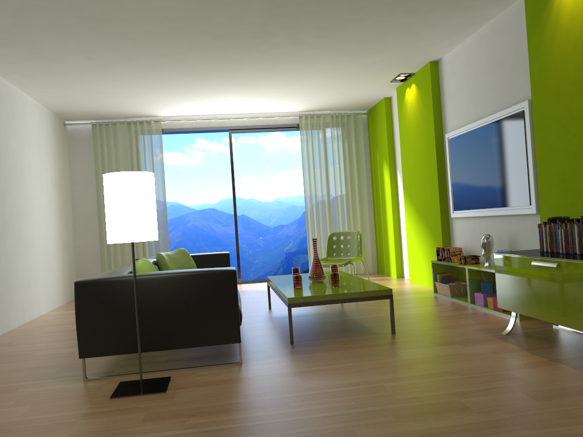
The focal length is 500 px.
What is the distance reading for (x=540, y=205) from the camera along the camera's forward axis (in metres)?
3.95

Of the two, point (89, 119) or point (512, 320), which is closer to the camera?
point (512, 320)

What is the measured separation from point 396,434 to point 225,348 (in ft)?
6.28

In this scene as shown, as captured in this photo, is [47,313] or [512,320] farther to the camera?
[47,313]

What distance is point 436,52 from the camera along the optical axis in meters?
5.46

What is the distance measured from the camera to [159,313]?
125 inches

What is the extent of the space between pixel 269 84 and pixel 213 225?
8.13m

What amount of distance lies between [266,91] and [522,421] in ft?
17.3

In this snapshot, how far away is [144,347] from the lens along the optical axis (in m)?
3.18

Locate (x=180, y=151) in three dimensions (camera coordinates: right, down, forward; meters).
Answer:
(-3.04, -1.82, 13.77)

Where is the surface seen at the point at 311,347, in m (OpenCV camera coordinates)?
(0.14, 0.92, 3.59)

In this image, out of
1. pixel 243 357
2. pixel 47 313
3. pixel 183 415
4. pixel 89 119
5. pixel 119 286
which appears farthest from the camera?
pixel 89 119

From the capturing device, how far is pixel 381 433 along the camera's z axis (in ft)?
6.87

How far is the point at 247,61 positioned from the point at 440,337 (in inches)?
134

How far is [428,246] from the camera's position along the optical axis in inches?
241

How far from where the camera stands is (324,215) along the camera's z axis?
7.98 metres

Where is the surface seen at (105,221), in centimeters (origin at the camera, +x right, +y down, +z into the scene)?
(-277, 5, 750)

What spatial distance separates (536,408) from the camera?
224 centimetres

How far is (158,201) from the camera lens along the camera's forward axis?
7596 millimetres

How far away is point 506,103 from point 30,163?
5.24m

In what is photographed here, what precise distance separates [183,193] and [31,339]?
9393mm

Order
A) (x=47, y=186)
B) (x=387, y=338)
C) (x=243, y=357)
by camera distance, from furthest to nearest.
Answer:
1. (x=47, y=186)
2. (x=387, y=338)
3. (x=243, y=357)

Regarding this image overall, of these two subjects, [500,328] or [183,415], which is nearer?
[183,415]
